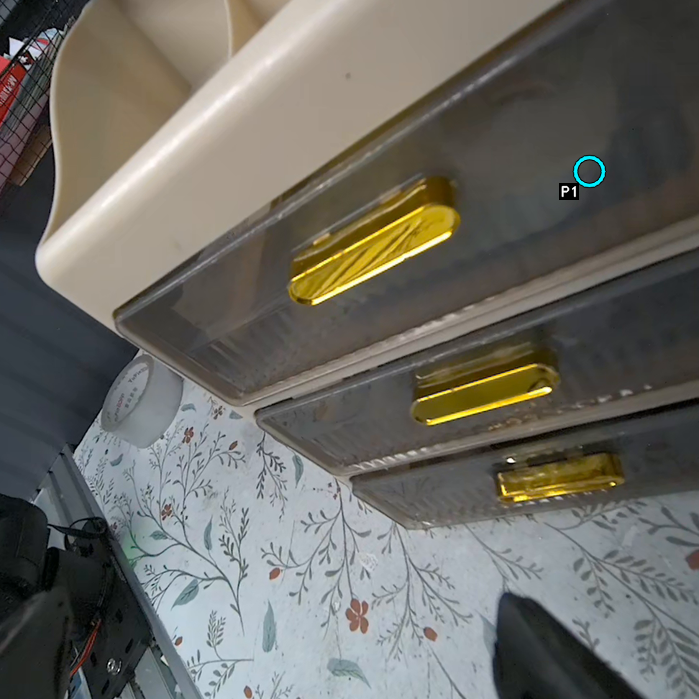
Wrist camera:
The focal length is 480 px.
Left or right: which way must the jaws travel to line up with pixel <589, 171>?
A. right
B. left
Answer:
A. right
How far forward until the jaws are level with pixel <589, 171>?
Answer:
2 inches
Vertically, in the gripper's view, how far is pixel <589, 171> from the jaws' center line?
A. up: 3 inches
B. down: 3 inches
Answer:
A. up: 3 inches
